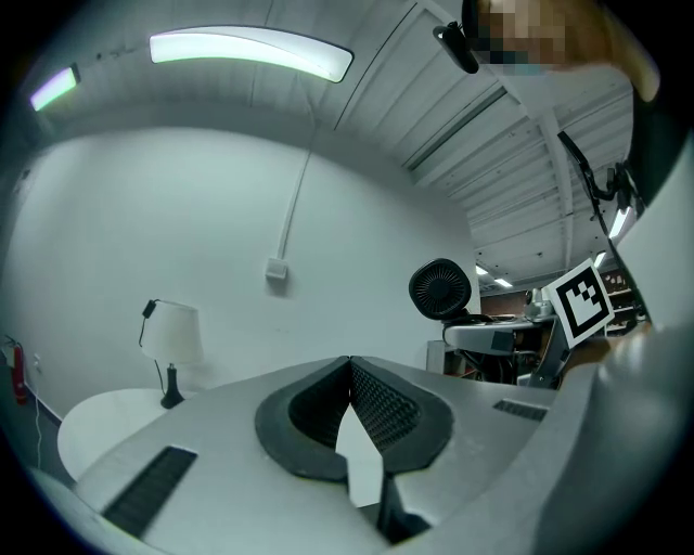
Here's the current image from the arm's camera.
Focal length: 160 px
depth at the surface at (x=367, y=204) = 1063mm
Euclidean the surface at (x=385, y=236)–the surface at (x=376, y=317) = 534mm
the surface at (x=376, y=317) distance from lens = 918mm
camera proximity the surface at (x=414, y=323) vs the surface at (x=214, y=295) = the surface at (x=214, y=295)
estimated depth of the surface at (x=274, y=282) = 722mm
